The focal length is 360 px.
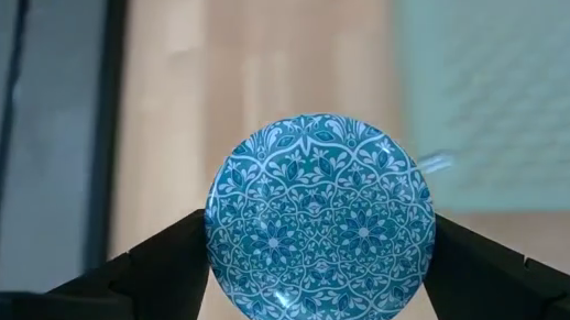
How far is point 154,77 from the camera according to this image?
0.39m

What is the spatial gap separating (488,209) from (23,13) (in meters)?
2.17

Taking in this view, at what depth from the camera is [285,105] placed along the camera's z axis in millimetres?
347

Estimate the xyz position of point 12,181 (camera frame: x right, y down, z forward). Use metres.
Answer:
(-1.149, 0.093, 1.467)

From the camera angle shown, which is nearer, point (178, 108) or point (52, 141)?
point (178, 108)

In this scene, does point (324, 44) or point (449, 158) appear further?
point (324, 44)

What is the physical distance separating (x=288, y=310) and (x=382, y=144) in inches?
1.90

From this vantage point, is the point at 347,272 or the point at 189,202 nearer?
the point at 347,272

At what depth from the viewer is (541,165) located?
0.16m

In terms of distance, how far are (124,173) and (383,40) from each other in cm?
29.1

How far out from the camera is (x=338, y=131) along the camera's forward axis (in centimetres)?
8.7

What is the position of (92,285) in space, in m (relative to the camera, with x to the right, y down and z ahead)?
(-0.033, 0.022, 0.060)

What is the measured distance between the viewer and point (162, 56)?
0.39m

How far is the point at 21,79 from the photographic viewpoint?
5.219ft

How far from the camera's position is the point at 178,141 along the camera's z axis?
36.3 centimetres

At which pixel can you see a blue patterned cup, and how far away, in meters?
[321, 228], 0.087 meters

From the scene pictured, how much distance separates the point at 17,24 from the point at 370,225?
2.18m

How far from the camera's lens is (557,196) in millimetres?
156
